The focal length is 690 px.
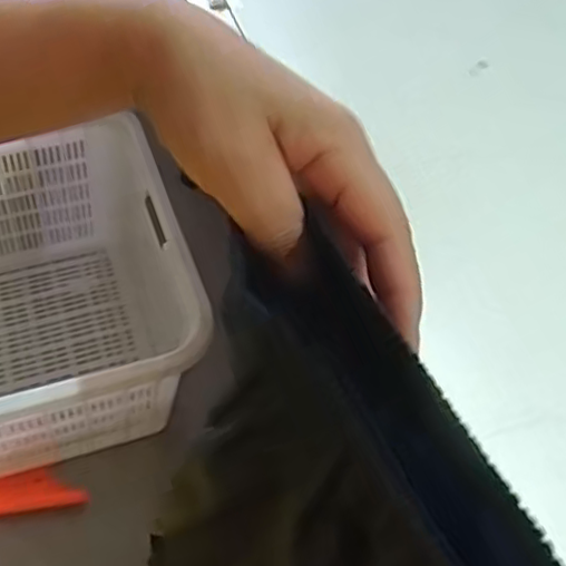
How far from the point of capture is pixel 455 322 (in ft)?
2.027

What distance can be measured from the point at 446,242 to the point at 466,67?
0.273m

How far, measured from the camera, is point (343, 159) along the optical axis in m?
0.228

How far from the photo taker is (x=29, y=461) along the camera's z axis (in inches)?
47.42

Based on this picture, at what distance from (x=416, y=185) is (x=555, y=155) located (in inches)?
6.24

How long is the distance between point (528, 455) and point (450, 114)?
0.359 meters

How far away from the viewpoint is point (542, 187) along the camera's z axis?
720 mm

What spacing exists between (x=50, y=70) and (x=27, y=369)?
4.029 feet

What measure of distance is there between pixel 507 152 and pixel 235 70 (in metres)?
0.576

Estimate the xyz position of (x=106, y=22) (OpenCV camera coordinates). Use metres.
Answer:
(-0.063, -0.093, 0.229)

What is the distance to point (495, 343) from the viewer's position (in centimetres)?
62.0

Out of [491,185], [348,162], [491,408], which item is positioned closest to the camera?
[348,162]

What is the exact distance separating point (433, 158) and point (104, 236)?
932 millimetres

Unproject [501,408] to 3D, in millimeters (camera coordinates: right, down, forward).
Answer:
(160, 89, 585)

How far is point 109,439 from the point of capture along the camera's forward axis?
4.217ft

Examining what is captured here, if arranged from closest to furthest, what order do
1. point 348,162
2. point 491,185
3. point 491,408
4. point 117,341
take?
1. point 348,162
2. point 491,408
3. point 491,185
4. point 117,341

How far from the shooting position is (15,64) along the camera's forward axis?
240 mm

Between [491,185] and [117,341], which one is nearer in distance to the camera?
[491,185]

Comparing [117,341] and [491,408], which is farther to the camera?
[117,341]

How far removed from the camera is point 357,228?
0.233m

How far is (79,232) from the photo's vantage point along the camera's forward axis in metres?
1.464

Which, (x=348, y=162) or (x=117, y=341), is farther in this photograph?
(x=117, y=341)

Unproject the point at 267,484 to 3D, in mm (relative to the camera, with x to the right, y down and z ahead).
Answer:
(-8, 70, 264)
